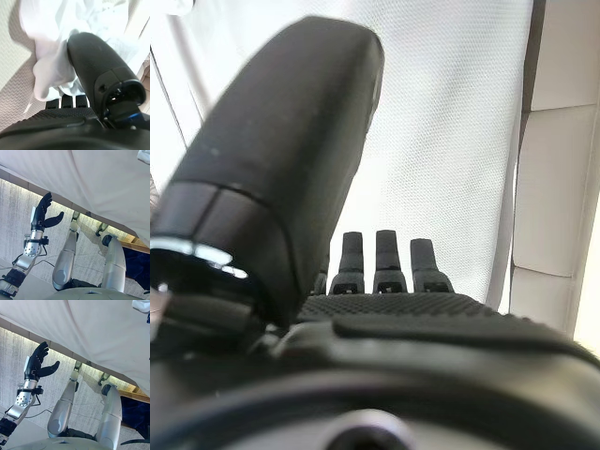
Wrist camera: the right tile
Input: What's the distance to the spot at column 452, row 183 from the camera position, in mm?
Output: 381 mm
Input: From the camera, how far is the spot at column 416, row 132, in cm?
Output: 35.5 cm
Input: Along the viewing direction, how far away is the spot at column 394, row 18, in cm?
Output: 31.5 cm
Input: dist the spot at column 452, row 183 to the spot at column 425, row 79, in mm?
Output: 130 mm
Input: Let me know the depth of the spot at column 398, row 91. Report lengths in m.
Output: 0.341 m
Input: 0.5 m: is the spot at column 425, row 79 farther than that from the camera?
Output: No
